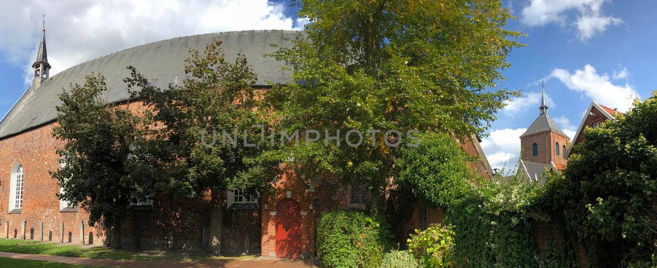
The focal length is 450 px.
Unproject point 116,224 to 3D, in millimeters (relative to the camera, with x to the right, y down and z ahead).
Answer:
(-9365, 4022, 19625)

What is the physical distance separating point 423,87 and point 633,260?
781 cm

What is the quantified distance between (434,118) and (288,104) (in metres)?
4.66

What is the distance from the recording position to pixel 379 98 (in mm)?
12719

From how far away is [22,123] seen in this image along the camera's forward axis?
30.2m

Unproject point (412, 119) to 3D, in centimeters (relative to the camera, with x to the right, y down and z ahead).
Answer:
(233, -41, 1272)

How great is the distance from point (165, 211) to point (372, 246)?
37.8 ft

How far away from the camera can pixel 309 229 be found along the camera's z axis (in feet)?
57.7

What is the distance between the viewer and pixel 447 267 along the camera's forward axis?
32.7ft

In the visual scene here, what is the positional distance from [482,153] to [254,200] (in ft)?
57.6

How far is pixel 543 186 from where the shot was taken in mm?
7232

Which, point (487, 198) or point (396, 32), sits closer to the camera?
point (487, 198)

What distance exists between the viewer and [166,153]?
1592 centimetres

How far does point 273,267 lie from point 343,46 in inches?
310

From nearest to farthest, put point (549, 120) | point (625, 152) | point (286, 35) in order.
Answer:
point (625, 152) → point (286, 35) → point (549, 120)

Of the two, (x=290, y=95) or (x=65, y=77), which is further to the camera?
(x=65, y=77)

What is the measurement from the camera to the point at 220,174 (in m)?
15.7

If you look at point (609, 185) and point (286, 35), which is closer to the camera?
point (609, 185)

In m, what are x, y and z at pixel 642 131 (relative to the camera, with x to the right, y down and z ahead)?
(3.77, -0.03, 5.62)

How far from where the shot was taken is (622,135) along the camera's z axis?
5.73 meters

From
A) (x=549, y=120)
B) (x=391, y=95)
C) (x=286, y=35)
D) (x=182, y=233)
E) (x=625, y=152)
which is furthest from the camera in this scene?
(x=549, y=120)

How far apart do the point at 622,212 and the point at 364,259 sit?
8.13m

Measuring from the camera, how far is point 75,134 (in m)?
17.0
